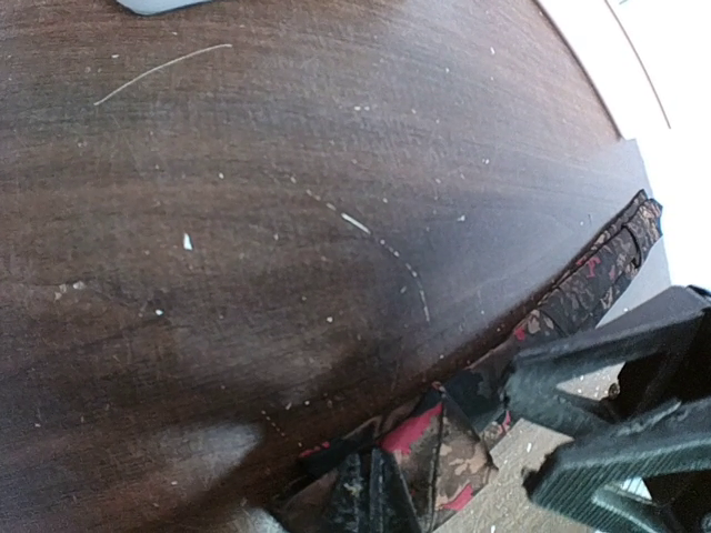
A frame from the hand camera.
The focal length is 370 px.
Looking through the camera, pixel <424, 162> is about 16.2 centimeters away.
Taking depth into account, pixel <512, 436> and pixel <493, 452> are 1.8 centimeters apart.
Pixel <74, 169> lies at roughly 8.1 centimeters from the camera.
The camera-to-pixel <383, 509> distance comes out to 6.6 centimeters.
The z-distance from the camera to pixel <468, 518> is 14.7 centimeters.
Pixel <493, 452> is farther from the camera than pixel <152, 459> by 8.0 centimeters.
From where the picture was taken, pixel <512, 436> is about 17.3 centimeters away.
